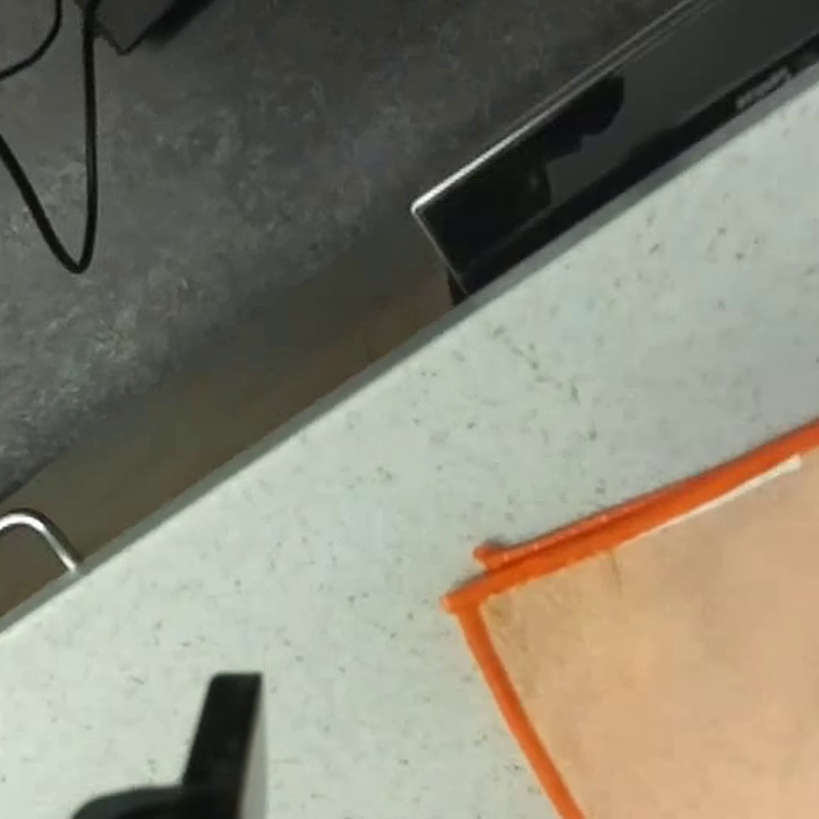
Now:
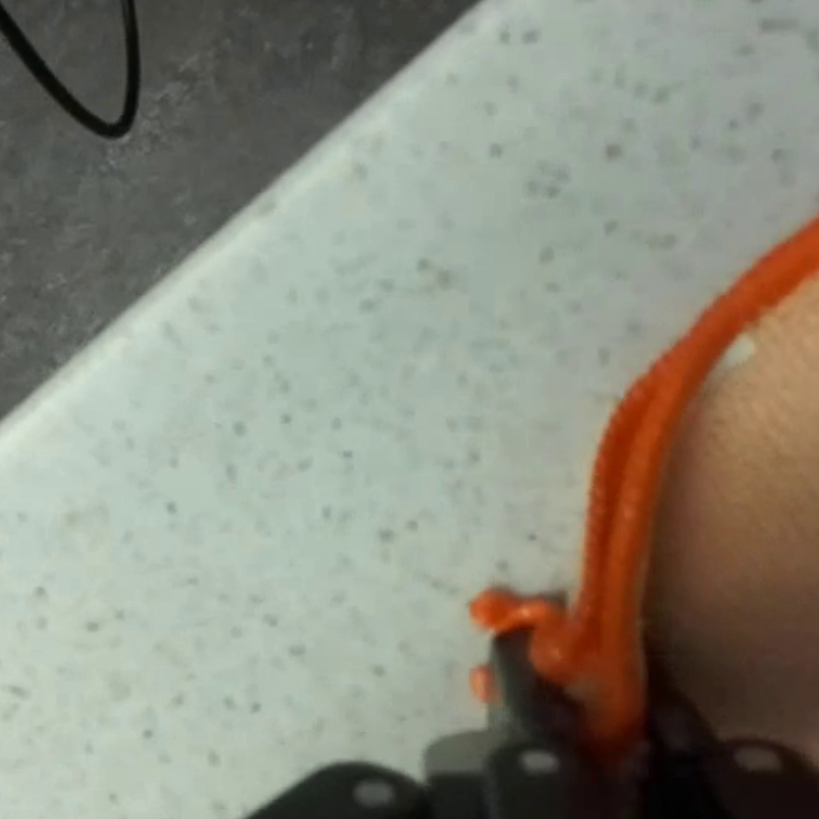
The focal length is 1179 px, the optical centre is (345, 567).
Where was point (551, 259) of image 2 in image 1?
[434, 476]
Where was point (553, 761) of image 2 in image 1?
on the gripper
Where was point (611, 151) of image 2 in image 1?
[463, 431]
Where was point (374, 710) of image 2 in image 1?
[334, 694]
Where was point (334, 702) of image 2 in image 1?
[313, 690]
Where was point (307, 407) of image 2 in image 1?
[310, 538]
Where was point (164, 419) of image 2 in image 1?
[234, 542]
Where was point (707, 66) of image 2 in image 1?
[506, 398]
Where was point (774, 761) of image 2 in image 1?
on the gripper
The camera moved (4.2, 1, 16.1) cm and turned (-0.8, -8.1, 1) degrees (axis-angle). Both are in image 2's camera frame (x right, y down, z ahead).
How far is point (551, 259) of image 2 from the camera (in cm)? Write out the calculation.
In image 1: (434, 476)
Lens distortion: small
Without the rotation = (434, 476) rotated by (0.8, 8.1, -1) degrees = (603, 454)
Shift in y = 454 - 259 = 195 px
Pixels from centre = 454 - 567 = -113 px
Depth = (focal length · move down - pixels from centre · move ahead) / shift = (1179 · 1 - (-113) · 16.1) / 195 = (1179 - (-1819.3)) / 195 = 2998.3 / 195 = 15.4 cm
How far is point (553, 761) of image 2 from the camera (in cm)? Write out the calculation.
In image 1: it moves with the camera, so can't triangulate
Estimated depth ≈ 12.8 cm
